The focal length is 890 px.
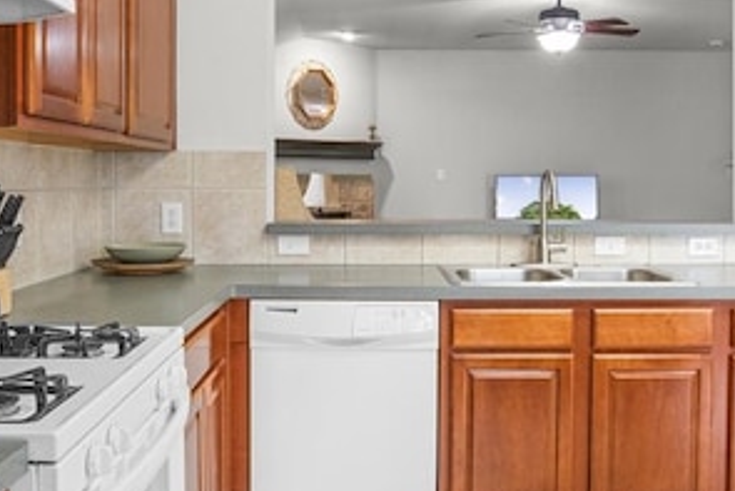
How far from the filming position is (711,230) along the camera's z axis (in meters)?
3.24

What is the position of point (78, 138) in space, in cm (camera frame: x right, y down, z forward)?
(-78, -29, 238)

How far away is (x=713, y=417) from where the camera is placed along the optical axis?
2.66 metres

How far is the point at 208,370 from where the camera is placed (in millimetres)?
2358

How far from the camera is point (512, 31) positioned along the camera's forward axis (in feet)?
24.9

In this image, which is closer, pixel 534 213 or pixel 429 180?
pixel 534 213

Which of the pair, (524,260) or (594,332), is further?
(524,260)

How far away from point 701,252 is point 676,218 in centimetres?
599

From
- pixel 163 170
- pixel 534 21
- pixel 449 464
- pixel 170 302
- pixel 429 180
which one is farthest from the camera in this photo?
pixel 429 180

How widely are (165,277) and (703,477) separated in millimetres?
1742

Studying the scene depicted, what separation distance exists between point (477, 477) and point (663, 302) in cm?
75

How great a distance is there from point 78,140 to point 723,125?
7839 mm

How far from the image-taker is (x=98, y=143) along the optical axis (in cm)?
265

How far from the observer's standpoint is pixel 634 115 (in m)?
8.95

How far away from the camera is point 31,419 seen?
1200 millimetres

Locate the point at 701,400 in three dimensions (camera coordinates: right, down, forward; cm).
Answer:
(98, 45, 265)

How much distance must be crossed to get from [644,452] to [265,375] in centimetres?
113

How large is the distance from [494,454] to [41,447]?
5.74 ft

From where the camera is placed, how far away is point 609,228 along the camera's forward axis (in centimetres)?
322

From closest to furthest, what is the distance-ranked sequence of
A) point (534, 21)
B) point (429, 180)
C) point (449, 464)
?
point (449, 464)
point (534, 21)
point (429, 180)

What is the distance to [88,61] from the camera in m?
2.26

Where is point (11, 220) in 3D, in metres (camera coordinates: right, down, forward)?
(-0.83, -0.06, 2.06)

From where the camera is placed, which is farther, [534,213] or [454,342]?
[534,213]
